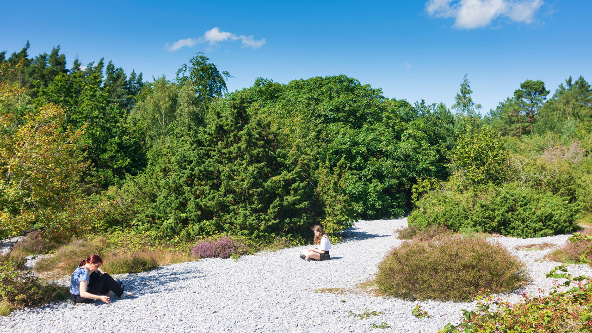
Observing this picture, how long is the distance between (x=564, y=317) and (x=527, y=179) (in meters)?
14.3

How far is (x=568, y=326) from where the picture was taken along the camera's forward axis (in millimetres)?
3758

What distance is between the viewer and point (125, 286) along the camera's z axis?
25.2ft

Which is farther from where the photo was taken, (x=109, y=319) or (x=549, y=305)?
(x=109, y=319)

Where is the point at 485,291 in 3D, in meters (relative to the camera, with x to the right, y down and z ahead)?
(3.34, 2.21, 6.18)

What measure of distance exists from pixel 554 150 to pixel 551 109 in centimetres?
2775

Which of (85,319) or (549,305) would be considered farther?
(85,319)

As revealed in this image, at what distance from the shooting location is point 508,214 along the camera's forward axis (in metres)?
12.2

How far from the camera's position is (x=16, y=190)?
5883 mm

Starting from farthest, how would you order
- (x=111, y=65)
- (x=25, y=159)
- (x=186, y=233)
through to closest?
1. (x=111, y=65)
2. (x=186, y=233)
3. (x=25, y=159)

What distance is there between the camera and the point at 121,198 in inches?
539

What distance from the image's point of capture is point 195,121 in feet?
74.5

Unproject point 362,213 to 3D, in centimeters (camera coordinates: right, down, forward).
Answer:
(396, 278, 2075)

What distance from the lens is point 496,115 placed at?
67.2 metres

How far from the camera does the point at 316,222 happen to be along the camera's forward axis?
13.1m

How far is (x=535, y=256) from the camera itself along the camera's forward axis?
29.7 feet

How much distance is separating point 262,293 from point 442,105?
30396 millimetres

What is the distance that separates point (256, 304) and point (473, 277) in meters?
3.90

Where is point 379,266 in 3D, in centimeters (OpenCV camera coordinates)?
(173, 208, 731)

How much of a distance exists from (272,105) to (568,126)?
33.4m

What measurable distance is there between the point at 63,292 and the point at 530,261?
34.4ft

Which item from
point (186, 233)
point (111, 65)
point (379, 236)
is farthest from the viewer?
point (111, 65)

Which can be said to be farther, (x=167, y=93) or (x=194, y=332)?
(x=167, y=93)
